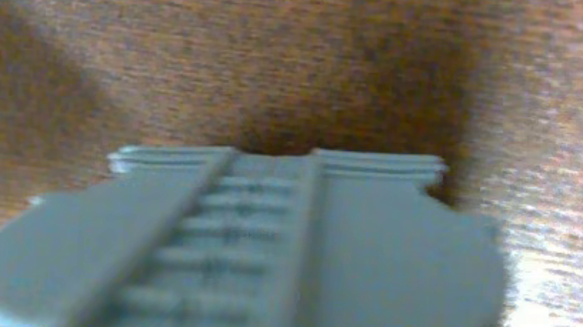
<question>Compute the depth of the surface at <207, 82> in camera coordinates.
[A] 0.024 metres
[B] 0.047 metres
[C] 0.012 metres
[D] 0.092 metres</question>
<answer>[D] 0.092 metres</answer>
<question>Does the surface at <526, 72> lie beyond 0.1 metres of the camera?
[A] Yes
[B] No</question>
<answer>[B] No</answer>
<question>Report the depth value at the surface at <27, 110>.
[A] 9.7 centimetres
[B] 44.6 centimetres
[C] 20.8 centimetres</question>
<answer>[A] 9.7 centimetres</answer>
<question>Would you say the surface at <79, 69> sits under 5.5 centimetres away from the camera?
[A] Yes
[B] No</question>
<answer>[B] No</answer>
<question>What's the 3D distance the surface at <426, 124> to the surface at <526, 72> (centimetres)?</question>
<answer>2.0 centimetres.</answer>
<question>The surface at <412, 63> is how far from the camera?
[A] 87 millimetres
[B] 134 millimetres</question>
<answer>[A] 87 millimetres</answer>
